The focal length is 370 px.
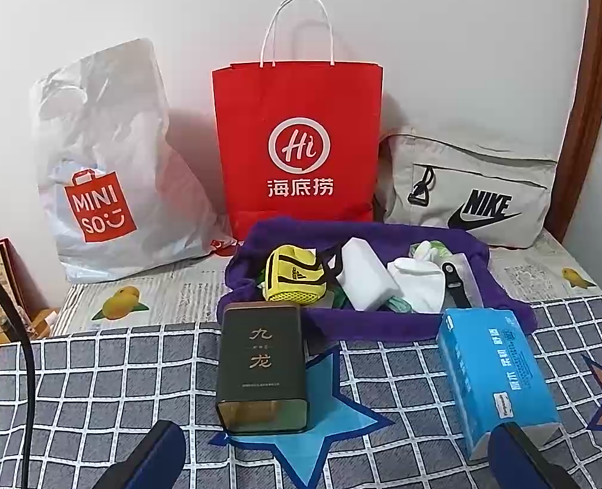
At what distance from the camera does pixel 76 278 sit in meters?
0.508

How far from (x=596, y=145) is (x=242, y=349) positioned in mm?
838

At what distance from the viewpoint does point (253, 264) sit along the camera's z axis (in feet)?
1.607

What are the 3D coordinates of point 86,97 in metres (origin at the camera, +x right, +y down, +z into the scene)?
(-0.247, -0.183, 0.346)

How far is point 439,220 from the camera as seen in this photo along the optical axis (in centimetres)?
56.0

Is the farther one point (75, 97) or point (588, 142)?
point (588, 142)

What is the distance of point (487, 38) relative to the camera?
21.79 inches

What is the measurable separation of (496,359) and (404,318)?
0.115 m

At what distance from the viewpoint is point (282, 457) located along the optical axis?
0.943 ft

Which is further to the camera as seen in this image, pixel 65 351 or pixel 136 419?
pixel 65 351

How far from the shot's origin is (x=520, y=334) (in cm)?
32.9

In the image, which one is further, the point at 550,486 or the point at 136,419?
the point at 136,419

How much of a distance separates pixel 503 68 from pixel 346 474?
741 millimetres

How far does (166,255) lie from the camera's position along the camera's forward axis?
19.84 inches

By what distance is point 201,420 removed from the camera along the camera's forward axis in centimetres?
31.5

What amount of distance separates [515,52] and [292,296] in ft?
2.124

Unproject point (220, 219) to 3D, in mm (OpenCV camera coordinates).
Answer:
(-136, -45, 607)

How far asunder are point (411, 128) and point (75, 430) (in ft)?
1.999

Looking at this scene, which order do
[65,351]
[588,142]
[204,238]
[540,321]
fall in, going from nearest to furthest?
[65,351]
[540,321]
[204,238]
[588,142]

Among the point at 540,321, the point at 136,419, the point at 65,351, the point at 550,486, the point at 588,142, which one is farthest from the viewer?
the point at 588,142

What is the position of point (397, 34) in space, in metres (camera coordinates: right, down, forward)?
(0.155, -0.382, 0.553)

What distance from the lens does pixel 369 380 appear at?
355 millimetres

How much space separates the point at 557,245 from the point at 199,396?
700 millimetres
